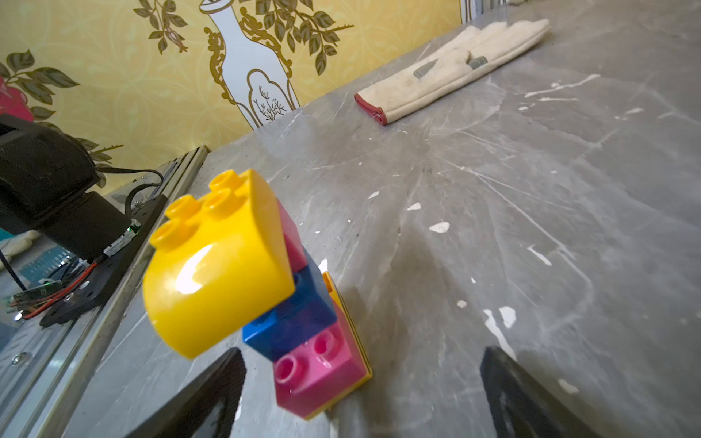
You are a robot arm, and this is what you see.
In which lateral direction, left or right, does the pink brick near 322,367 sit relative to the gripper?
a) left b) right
a) left
